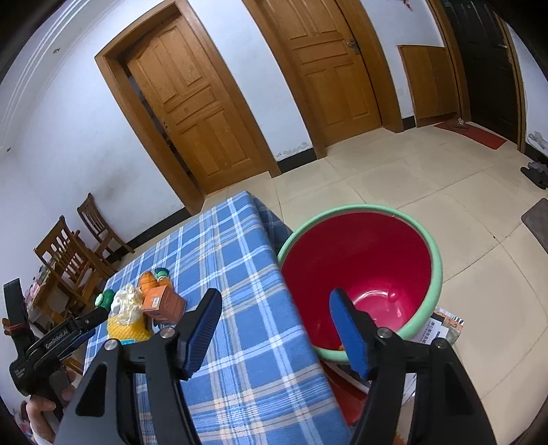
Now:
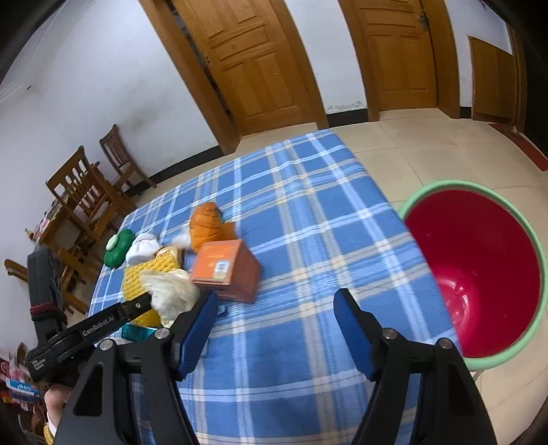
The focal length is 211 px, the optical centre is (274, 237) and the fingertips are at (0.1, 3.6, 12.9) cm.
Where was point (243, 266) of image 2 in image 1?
[168, 299]
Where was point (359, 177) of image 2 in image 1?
[251, 230]
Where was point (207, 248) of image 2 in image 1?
[151, 291]
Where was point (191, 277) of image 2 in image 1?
[142, 308]
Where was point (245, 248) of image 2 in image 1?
[171, 289]
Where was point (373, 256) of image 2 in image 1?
[246, 285]
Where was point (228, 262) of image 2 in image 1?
[159, 297]
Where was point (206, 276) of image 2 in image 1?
[148, 306]
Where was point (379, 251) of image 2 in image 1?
[250, 281]
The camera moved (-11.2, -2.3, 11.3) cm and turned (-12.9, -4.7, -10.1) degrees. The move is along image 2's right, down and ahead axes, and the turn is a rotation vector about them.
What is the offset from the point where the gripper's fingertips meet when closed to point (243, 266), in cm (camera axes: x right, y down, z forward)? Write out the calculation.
Match in image 1: (168, 299)
Lens distortion: too large to triangulate
Depth ≈ 18.4 cm
Right of the camera = (x - centre x) · depth / focal length = (243 - 274) · 18.4 / 211 = -2.7 cm
Down from the camera = (y - centre y) · depth / focal length = (266 - 237) · 18.4 / 211 = 2.5 cm
Offset = (right, down, depth) - fingertips = (-2.7, 2.5, 18.4) - (0.1, 3.6, 12.9) = (-2.8, -1.1, 5.5) cm
Is that point where the fingertips would close? no
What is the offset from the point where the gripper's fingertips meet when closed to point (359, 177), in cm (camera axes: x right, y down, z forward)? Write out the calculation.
Match in image 1: (251, 230)
Lens distortion: too large to triangulate
Depth ≈ 25.3 cm
Right of the camera ≈ 11.1 cm
Down from the camera ≈ -7.9 cm
Offset = (right, down, depth) - fingertips = (11.1, -7.9, 25.3) - (0.1, 3.6, 12.9) = (11.0, -11.5, 12.4) cm
Is that point where the fingertips would close? no
